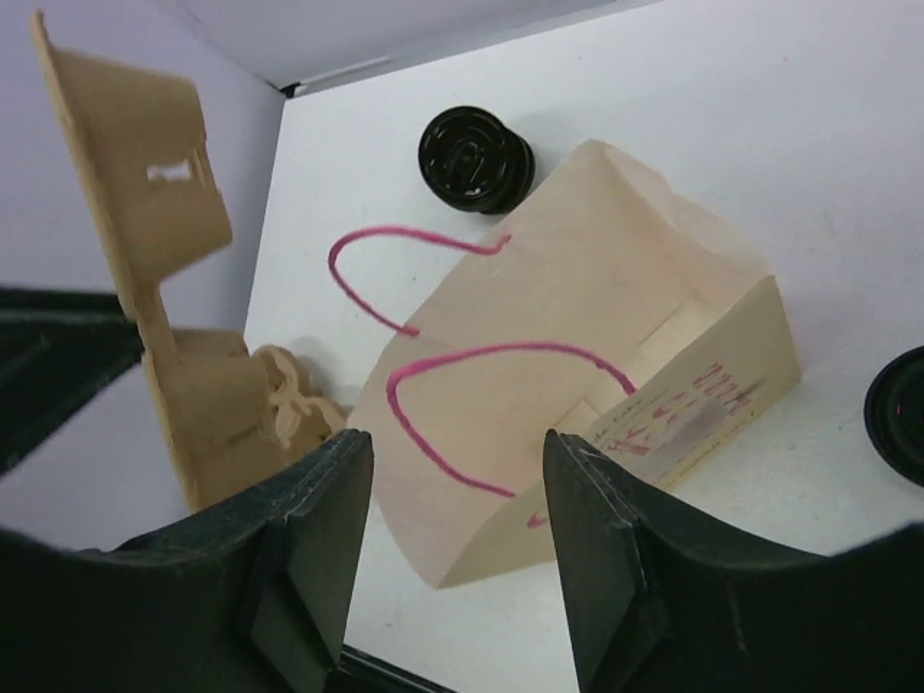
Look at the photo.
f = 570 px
**Can you tell how far the bag at (608, 270) is from the camera in inches? No need to be exact. Digits only.**
15

**Need the left-right offset of the bag at (608, 270) wrt the fingertips. I need it in inches. No need to be exact. Digits only. Positive means right.**
4

